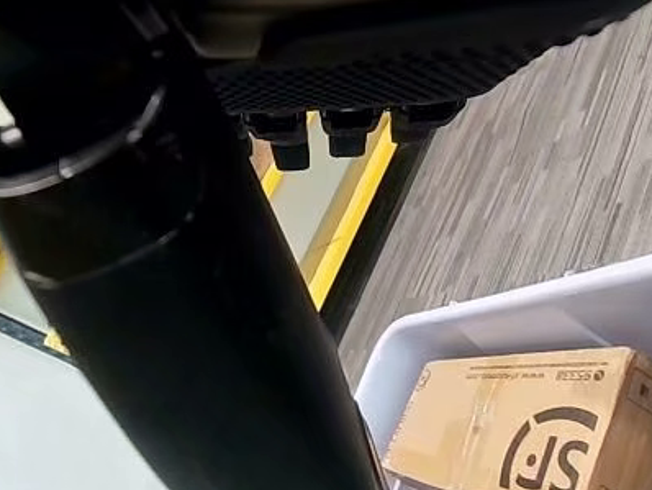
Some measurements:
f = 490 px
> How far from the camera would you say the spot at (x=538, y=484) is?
14.0 in
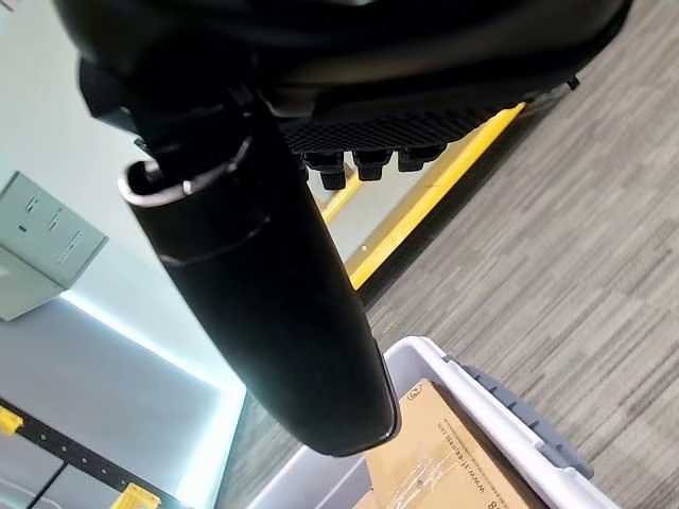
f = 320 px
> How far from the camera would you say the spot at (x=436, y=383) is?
17.6 in
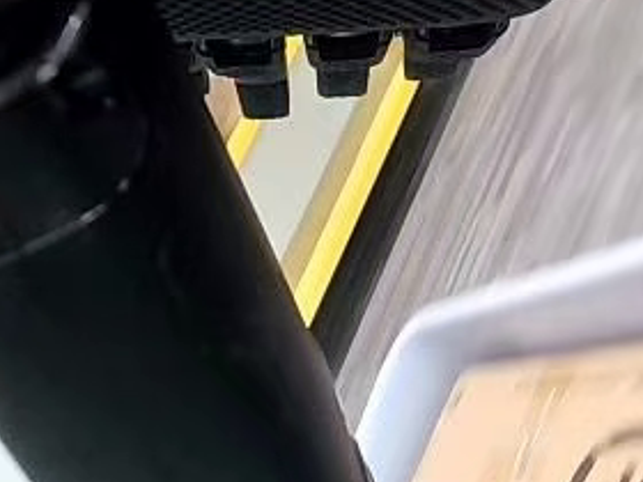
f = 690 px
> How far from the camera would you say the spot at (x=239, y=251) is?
2.5 in
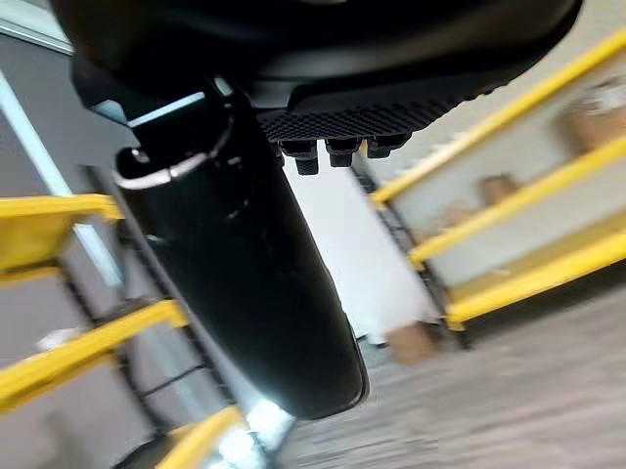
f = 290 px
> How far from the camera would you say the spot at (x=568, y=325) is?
47.2 in
